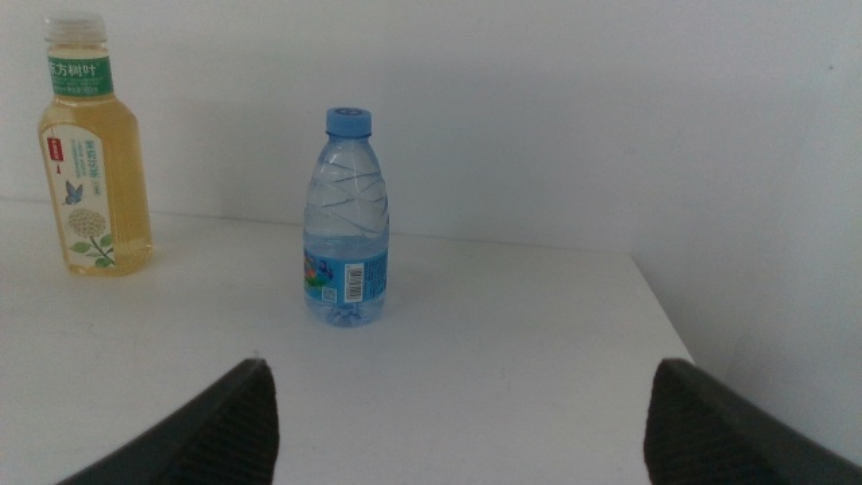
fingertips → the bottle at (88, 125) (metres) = 0.45
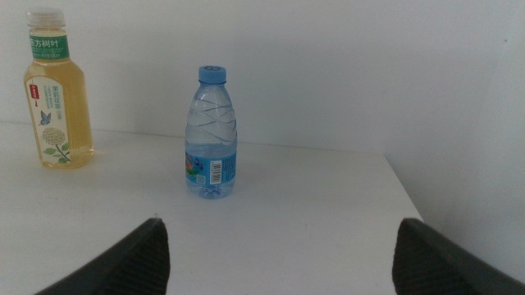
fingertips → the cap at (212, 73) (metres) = 0.33
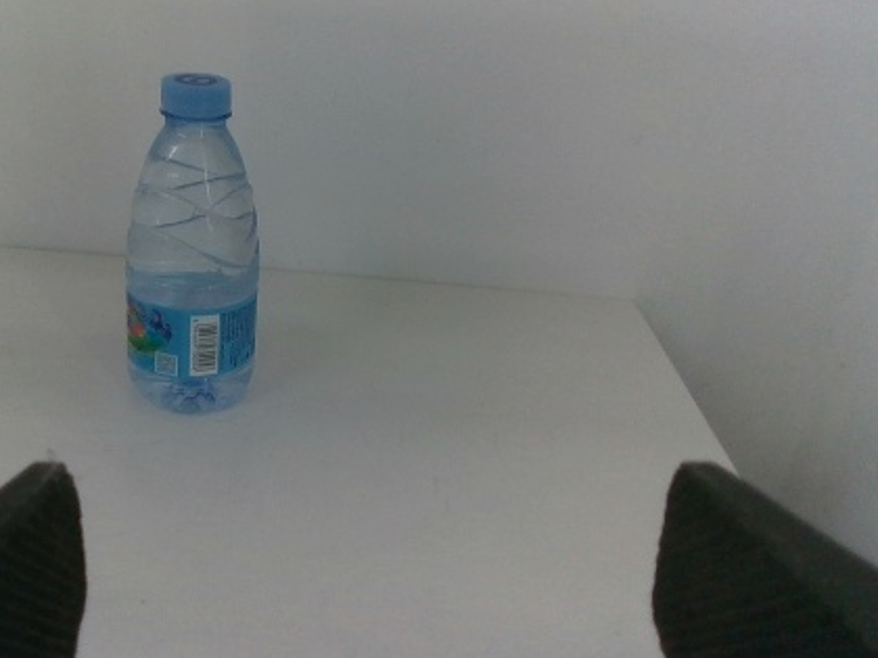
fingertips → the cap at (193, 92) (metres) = 0.33
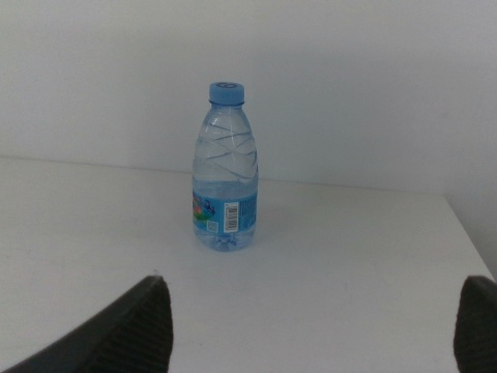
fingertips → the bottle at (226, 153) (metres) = 0.33
